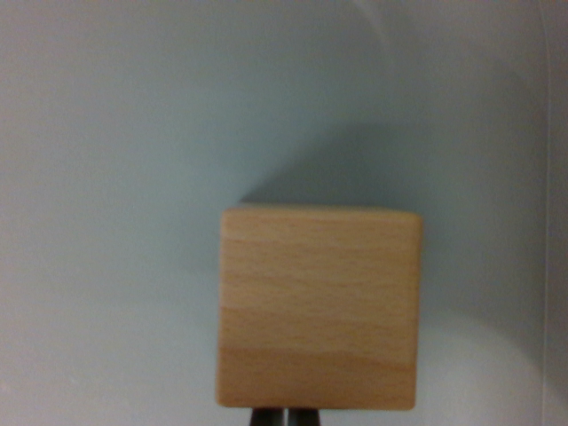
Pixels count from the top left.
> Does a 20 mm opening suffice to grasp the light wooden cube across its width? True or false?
False
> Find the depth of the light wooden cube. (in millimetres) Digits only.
116
